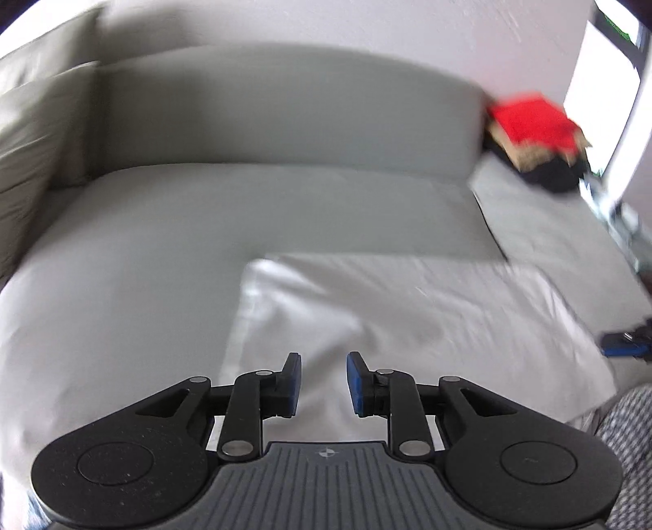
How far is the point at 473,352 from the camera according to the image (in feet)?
0.947

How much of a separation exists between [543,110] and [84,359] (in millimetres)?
920

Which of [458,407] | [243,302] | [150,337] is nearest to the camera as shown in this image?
[458,407]

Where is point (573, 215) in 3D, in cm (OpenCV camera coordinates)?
(49.0, -13.8, 44.9)

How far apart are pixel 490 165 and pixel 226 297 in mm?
627

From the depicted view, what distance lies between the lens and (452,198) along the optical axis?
21.50 inches

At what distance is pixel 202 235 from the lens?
0.372 m

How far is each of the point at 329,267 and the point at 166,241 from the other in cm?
21.5

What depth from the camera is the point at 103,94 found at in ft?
1.412

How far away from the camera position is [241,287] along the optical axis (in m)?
0.318

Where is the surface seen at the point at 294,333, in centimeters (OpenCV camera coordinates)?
(-3.1, 4.5, 27.8)

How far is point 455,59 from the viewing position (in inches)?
21.46

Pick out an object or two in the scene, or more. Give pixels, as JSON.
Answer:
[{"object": "window", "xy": [607, 106]}]

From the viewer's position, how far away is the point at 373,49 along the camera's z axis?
54.4cm

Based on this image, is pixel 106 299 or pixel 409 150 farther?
pixel 409 150

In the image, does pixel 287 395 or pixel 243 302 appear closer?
pixel 287 395

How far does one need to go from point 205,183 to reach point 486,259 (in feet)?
1.555

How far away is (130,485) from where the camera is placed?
0.133 feet
